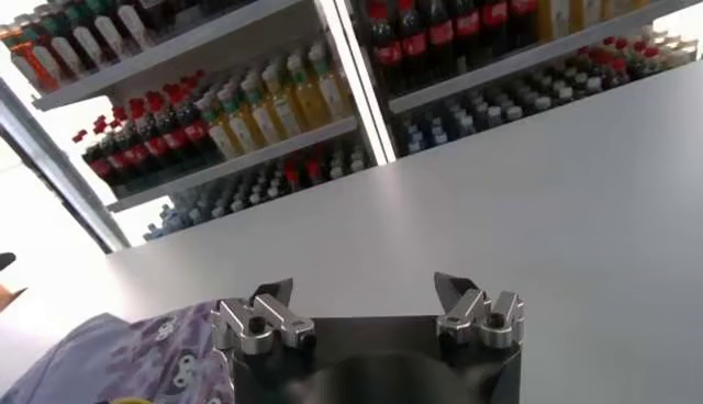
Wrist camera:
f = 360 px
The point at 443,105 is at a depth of 48.3 in.
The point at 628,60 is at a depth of 38.1 in.
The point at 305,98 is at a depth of 40.7 in.
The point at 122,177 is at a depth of 45.9 in.
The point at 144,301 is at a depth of 18.0 in.
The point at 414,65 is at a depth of 38.6 in.
